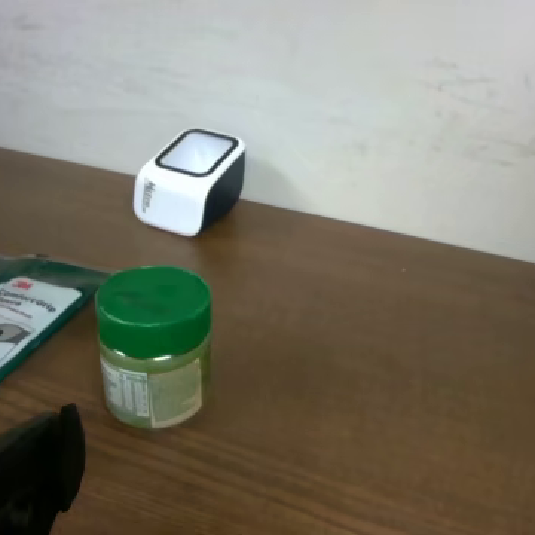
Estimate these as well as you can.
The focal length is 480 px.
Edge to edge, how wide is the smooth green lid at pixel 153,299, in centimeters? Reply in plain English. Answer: The physical width of the smooth green lid at pixel 153,299 comes out to 6 cm.
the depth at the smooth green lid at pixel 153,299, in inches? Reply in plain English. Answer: The smooth green lid at pixel 153,299 has a depth from the camera of 11 in.
